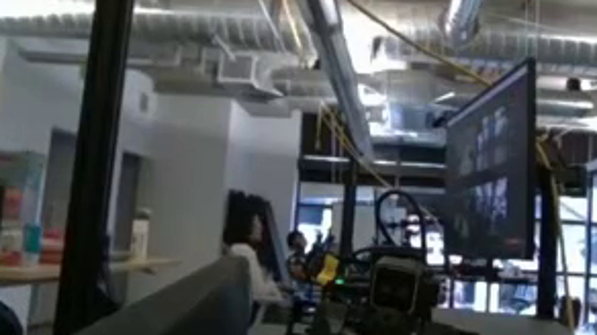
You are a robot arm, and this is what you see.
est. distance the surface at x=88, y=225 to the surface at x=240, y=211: 434 cm
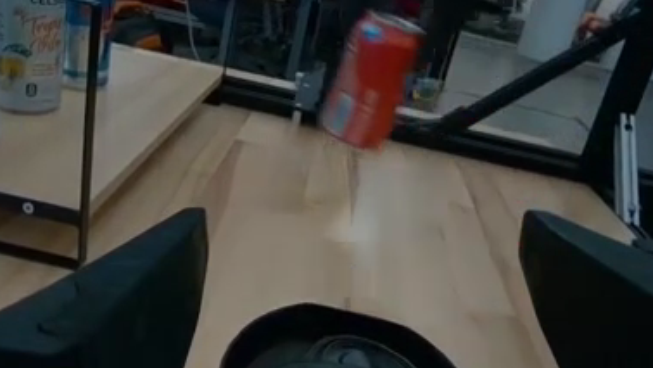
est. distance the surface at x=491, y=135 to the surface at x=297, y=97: 29 cm
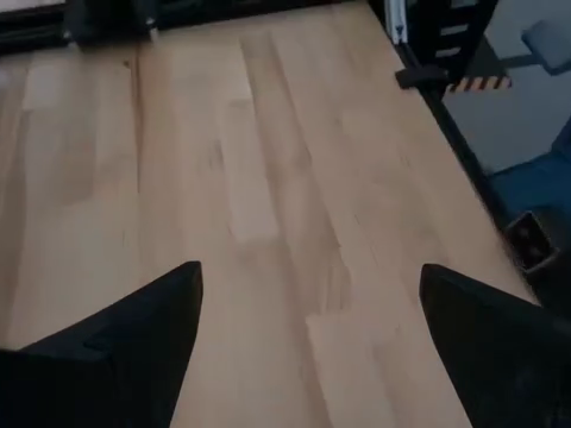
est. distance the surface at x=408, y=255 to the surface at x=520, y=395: 29 cm
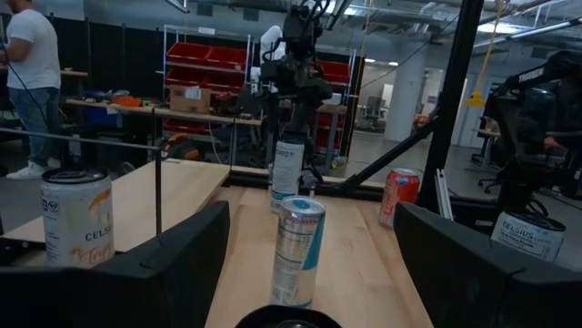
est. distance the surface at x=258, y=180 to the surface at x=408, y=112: 427 cm
